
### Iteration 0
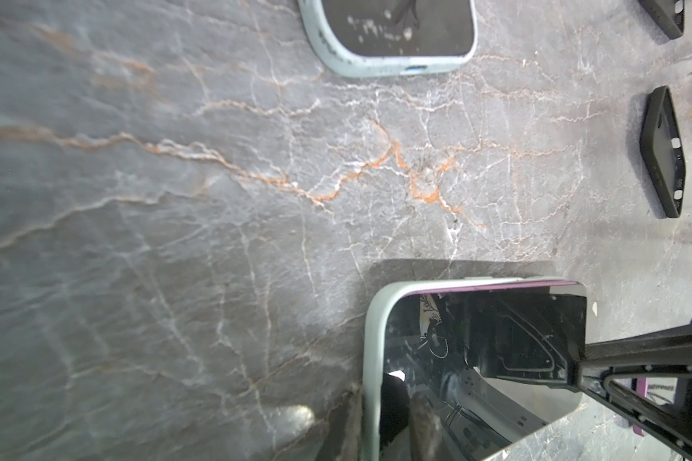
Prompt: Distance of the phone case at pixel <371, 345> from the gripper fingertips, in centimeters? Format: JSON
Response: {"estimate_cm": 2.0}


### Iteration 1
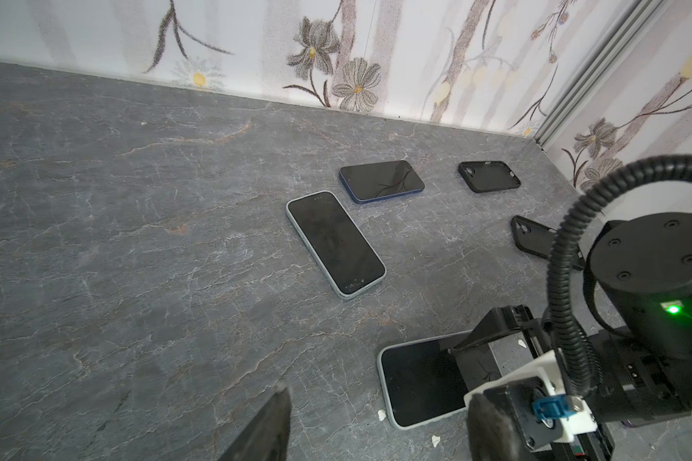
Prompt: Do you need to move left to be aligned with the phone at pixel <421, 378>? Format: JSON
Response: {"estimate": false}

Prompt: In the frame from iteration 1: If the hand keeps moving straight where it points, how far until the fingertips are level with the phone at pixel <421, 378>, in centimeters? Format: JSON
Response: {"estimate_cm": 14.5}

